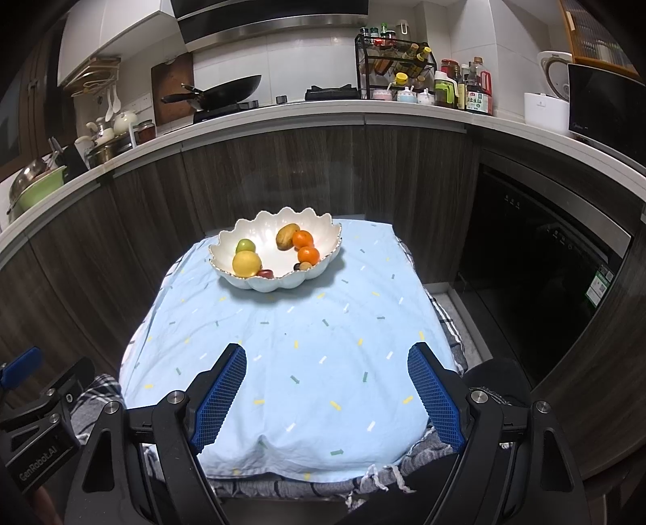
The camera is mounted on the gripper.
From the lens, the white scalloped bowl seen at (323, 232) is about 22.3 inches away.
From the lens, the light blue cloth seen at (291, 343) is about 14.5 inches away.
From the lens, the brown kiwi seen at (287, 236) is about 22.2 inches away.
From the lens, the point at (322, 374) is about 12.7 inches away.
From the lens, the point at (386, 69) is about 32.7 inches away.
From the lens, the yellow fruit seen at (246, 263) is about 18.5 inches away.
